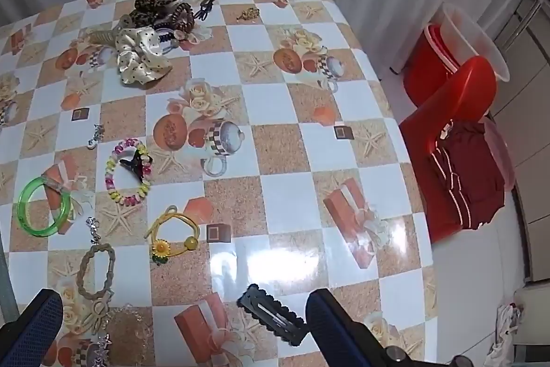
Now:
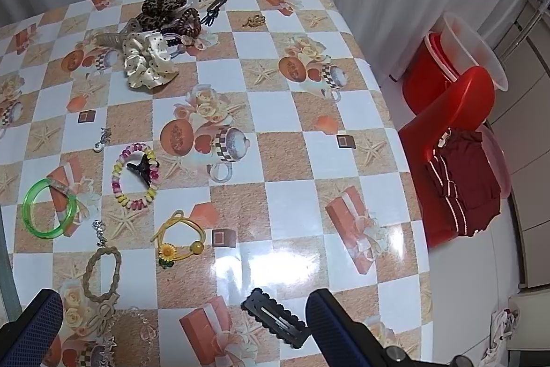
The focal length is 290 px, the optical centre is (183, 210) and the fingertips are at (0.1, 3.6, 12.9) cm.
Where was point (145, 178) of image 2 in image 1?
[138, 173]
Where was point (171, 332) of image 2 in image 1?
[166, 330]
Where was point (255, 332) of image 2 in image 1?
[251, 329]
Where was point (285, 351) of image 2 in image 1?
[283, 349]
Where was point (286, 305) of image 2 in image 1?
[284, 301]
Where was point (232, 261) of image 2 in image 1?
[227, 256]
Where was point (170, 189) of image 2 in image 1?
[164, 184]
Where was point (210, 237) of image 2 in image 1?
[204, 232]
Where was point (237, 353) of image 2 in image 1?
[234, 351]
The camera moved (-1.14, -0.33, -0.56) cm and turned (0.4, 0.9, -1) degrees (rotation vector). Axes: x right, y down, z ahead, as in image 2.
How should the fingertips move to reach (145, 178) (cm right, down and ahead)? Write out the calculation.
Match in image 1: (138, 173)
Lens distortion: small
Without the rotation = (138, 173) rotated by (-0.4, -0.9, 1) degrees = (134, 174)
Disparity in x = 134 - 145 = -11 px
Pixels from centre = 134 - 183 = -49 px
Depth = (focal length × move right - pixels from centre × move ahead) / disparity = (290 × (-1.14) - (-49) × (-0.56)) / (-11) = (-330.6 - 27.44) / (-11) = -358.04 / (-11) = 32.5 cm
Right of the camera = (x - centre x) × depth / focal length = (145 - 183) × 32.5 / 290 = -4.3 cm
Down from the camera = (y - centre y) × depth / focal length = (178 - 210) × 32.5 / 290 = -3.6 cm
Offset = (right, down, depth) - fingertips = (-4.3, -3.6, 32.5) - (0.1, 3.6, 12.9) = (-4.4, -7.2, 19.6) cm
If I closed now, would that point be between the fingertips? no
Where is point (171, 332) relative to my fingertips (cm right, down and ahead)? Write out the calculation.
Match in image 1: (166, 330)
Lens distortion: small
Without the rotation = (166, 330) rotated by (-0.4, -0.9, 1) degrees = (159, 332)
Disparity in x = 159 - 171 = -12 px
Pixels from centre = 159 - 183 = -24 px
Depth = (focal length × move right - pixels from centre × move ahead) / disparity = (290 × (-1.14) - (-24) × (-0.56)) / (-12) = (-330.6 - 13.44) / (-12) = -344.04 / (-12) = 28.7 cm
Right of the camera ≈ -1.2 cm
Down from the camera ≈ 12.9 cm
Offset = (right, down, depth) - fingertips = (-1.2, 12.9, 28.7) - (0.1, 3.6, 12.9) = (-1.3, 9.3, 15.8) cm
If I closed now, would that point be between the fingertips? no
